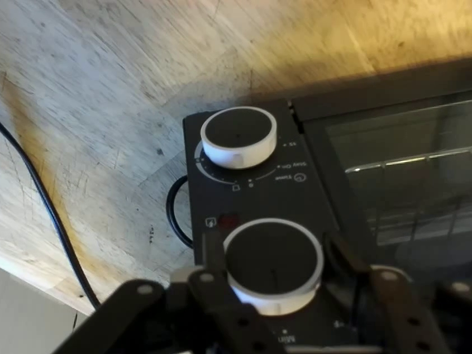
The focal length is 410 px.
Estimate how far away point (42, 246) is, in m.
0.377
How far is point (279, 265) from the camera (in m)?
0.158
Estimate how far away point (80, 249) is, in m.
0.383
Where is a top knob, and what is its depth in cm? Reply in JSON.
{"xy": [238, 132], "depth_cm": 21.6}
